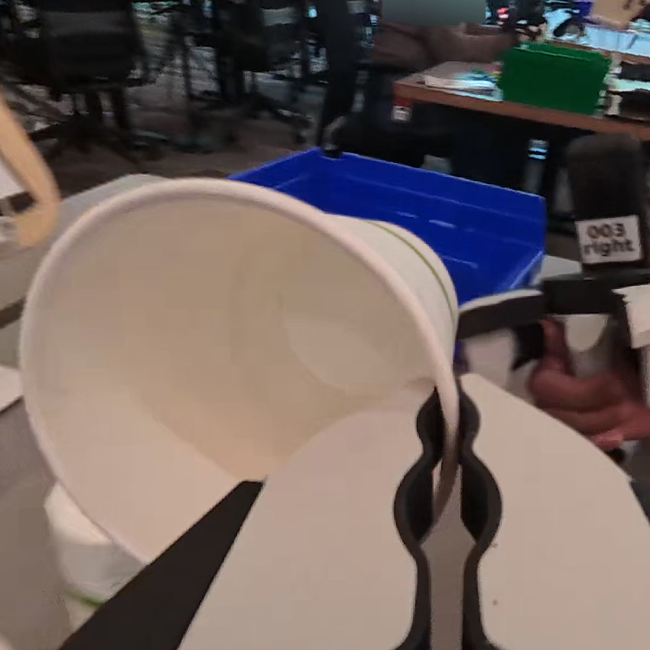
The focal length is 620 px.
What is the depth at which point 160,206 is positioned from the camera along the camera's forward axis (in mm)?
129

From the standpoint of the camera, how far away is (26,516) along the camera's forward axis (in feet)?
1.344

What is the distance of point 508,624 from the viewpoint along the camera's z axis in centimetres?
6.5

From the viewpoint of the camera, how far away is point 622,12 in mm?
2317

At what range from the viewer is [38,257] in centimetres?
74.8
